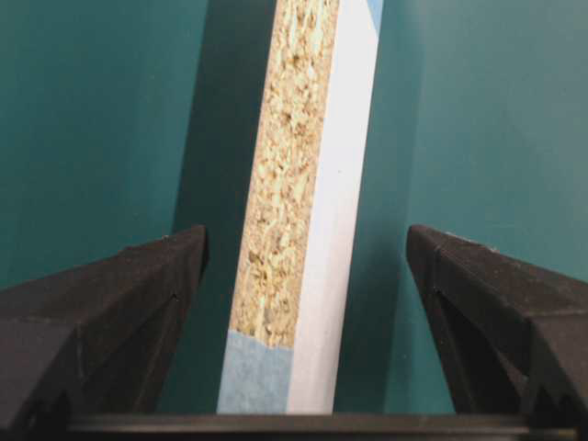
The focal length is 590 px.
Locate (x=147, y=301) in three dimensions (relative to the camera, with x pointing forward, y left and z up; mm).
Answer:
(104, 24, -15)

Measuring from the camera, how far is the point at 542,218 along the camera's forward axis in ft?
0.54

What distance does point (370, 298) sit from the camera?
0.17 metres

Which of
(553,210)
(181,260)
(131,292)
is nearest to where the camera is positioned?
(131,292)

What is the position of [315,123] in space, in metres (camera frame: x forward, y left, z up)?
(0.130, -0.007, 0.021)

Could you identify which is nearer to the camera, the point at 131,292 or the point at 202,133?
the point at 131,292

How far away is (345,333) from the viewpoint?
173 millimetres

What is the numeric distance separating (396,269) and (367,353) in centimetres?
2.6

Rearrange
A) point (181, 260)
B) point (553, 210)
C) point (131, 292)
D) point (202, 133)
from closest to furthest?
point (131, 292) → point (181, 260) → point (553, 210) → point (202, 133)

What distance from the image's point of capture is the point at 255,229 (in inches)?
5.11

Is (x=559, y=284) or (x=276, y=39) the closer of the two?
(x=559, y=284)

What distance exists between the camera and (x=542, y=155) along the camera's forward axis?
16.5 cm

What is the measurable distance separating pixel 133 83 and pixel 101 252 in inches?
2.37

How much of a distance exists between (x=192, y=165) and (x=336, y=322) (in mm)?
72

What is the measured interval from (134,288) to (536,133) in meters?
0.12

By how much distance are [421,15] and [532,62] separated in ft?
0.12

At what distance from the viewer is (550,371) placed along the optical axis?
2.95 inches

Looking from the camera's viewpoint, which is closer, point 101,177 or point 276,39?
point 276,39

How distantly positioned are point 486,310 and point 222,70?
0.427ft

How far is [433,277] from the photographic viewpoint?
131 millimetres

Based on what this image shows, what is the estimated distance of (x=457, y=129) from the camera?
0.17 metres

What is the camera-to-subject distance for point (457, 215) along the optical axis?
0.556ft

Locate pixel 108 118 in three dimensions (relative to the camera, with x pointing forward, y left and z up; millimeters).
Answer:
(206, 61, 35)
